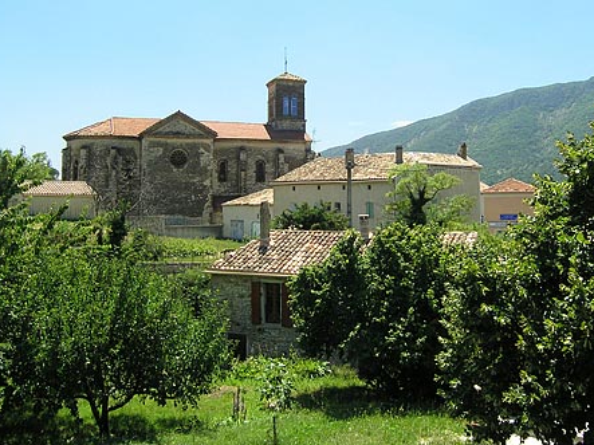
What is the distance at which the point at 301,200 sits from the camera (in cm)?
4580

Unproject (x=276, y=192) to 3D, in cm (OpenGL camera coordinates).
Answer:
(-139, 210, -4715)

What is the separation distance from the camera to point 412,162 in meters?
43.0

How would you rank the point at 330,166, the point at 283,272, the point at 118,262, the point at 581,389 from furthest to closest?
the point at 330,166 → the point at 283,272 → the point at 118,262 → the point at 581,389

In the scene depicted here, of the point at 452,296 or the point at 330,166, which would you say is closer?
the point at 452,296

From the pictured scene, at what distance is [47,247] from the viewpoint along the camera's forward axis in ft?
47.1

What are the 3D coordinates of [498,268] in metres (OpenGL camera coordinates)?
(2.47, -0.57, -8.21)

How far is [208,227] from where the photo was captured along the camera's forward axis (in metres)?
50.0

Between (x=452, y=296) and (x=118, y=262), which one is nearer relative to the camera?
(x=452, y=296)

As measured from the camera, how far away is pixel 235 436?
12.6 m

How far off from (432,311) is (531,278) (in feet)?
23.9

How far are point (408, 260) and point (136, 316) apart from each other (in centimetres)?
636

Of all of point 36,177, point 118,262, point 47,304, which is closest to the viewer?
point 47,304

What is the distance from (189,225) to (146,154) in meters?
7.62

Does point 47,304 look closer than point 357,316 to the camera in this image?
Yes

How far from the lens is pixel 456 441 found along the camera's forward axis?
11137 mm

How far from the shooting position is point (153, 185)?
54773mm

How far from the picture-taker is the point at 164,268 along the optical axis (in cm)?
3151

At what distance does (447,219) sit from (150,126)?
94.3 feet

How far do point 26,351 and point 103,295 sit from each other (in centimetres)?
185

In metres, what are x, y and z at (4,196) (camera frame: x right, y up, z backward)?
(-6.79, 0.61, -15.99)

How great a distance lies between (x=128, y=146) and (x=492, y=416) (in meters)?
50.1

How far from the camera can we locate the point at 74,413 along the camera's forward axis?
12304 mm
